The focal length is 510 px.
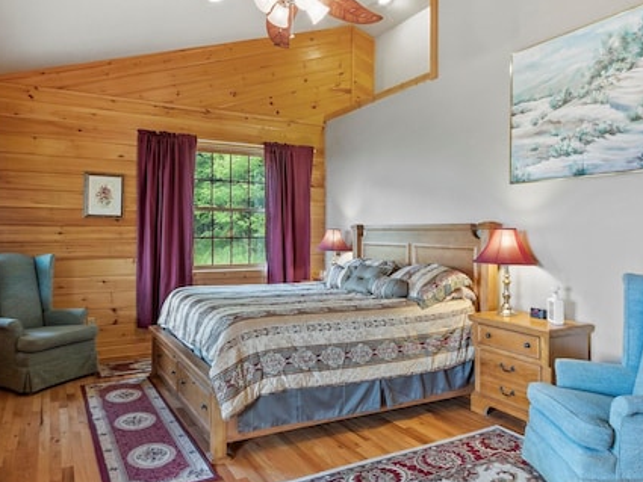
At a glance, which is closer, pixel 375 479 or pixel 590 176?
pixel 375 479

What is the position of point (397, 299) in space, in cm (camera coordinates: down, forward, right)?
(44, 378, 57)

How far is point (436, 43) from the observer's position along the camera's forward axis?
14.8ft

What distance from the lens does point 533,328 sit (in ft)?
10.1

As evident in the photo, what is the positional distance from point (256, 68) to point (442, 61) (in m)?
2.25

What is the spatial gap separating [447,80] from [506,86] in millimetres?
730

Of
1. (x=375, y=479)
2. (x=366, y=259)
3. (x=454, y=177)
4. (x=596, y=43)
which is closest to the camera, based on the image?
(x=375, y=479)

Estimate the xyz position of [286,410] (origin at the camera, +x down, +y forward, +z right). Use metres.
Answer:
(1.00, 3.04, -0.20)

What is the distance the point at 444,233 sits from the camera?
4318 mm

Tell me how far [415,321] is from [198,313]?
4.75 ft

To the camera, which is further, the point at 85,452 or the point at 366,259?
the point at 366,259

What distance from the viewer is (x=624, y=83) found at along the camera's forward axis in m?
2.95

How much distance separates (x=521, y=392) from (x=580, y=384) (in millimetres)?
612

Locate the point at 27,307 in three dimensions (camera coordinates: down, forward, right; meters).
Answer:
(0.56, 4.46, -2.48)

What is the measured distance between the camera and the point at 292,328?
3077 millimetres

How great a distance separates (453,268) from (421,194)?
2.86ft

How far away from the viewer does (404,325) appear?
3413 millimetres

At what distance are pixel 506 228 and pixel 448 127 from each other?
3.93 ft

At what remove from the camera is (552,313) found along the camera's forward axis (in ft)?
10.6

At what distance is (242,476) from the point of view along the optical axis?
2.66 metres

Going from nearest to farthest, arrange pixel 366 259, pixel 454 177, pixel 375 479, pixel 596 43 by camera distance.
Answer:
pixel 375 479 → pixel 596 43 → pixel 454 177 → pixel 366 259

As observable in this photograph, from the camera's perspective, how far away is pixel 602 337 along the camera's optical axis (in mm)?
3123

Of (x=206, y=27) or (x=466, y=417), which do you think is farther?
(x=206, y=27)
